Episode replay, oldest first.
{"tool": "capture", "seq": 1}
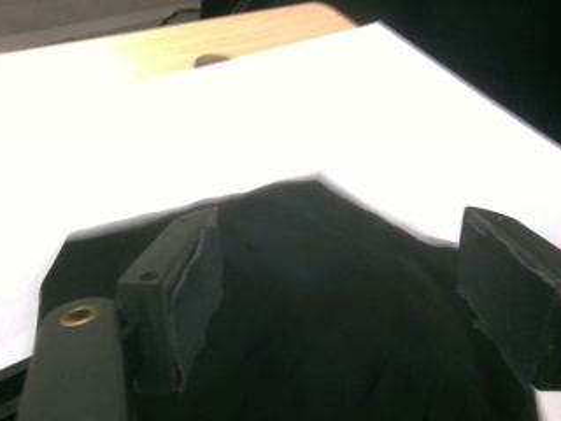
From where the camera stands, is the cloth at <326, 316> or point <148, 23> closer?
the cloth at <326, 316>
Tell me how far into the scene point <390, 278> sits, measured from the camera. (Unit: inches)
10.1 inches
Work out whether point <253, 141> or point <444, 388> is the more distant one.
point <253, 141>
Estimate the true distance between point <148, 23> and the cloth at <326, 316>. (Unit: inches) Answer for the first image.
64.2 inches
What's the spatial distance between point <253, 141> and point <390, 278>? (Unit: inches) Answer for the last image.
6.0 inches
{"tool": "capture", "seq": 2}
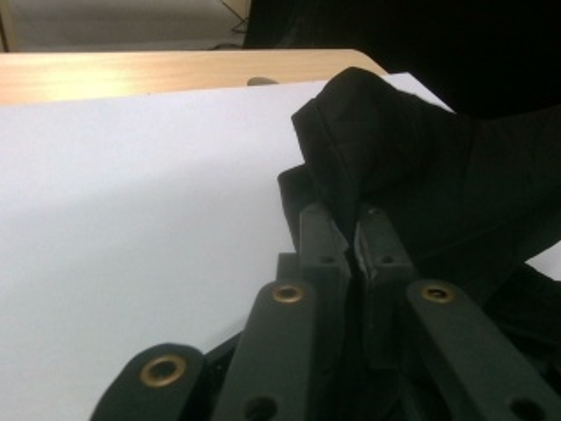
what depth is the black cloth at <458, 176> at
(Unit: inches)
6.6 inches
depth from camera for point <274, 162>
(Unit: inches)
13.3 inches
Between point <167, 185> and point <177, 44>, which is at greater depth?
point <177, 44>
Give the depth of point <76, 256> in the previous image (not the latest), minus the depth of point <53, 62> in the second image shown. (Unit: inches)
-5.6 inches
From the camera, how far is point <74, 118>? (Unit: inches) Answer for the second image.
11.7 inches
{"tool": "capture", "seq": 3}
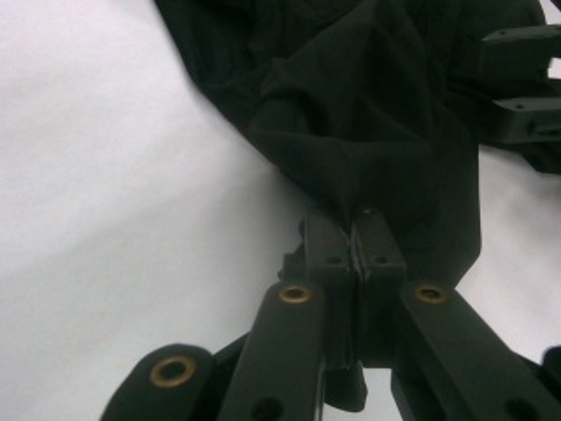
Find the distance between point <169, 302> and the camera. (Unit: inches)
5.2 inches
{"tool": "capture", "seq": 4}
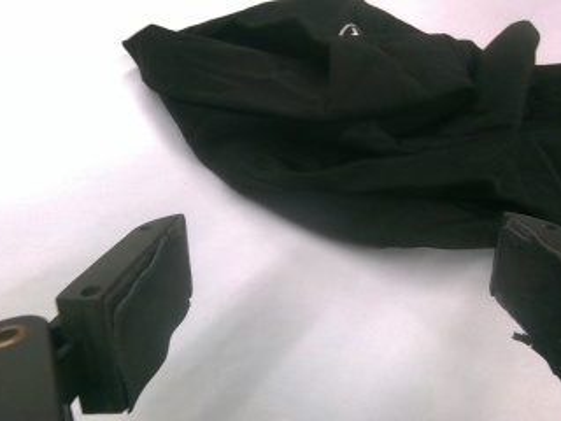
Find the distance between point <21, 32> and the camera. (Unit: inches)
8.4 inches
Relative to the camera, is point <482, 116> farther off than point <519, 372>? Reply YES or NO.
YES
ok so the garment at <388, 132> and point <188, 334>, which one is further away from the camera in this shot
the garment at <388, 132>
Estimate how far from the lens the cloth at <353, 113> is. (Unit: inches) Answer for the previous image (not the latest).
5.9 inches
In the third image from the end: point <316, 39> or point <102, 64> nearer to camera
point <102, 64>
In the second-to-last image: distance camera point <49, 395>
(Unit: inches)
4.3 inches
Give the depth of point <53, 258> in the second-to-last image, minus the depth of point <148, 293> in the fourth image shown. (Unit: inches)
1.9 inches
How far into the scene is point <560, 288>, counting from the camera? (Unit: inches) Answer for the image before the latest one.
8.7 inches
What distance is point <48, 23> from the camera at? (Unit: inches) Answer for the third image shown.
6.3 inches
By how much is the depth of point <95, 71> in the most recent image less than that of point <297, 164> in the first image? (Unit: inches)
4.0 inches
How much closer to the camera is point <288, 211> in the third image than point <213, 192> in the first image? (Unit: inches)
4.1 inches
